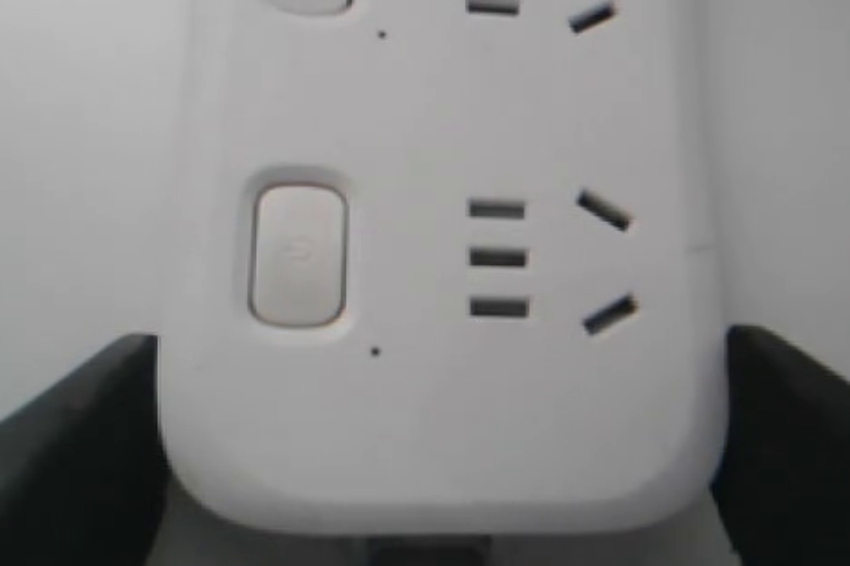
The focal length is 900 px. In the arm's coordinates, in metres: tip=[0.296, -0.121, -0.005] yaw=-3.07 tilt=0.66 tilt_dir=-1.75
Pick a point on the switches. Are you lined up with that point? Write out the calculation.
Switches: at (301, 253)
Where the gripper would land, going straight down: (445, 434)
Gap right in the image ~ -0.021 m
Gap up in the image ~ 0.020 m
Image right, in the arm's axes = (cos(yaw), sin(yaw)) = (cos(-3.07), sin(-3.07)) = (-0.997, -0.072)
Image up, in the arm's axes = (-sin(yaw), cos(yaw)) = (0.072, -0.997)
Move = gap right * image right + gap up * image up = -0.021 * (-0.997, -0.072) + 0.020 * (0.072, -0.997) = (0.022, -0.018) m
New position = tip + move = (0.296, -0.121) + (0.022, -0.018) = (0.318, -0.139) m
Length of the move = sqrt(0.022**2 + (-0.018)**2) = 0.028 m
Lined up (within 0.02 m)? 0.028 >= 0.02, so no
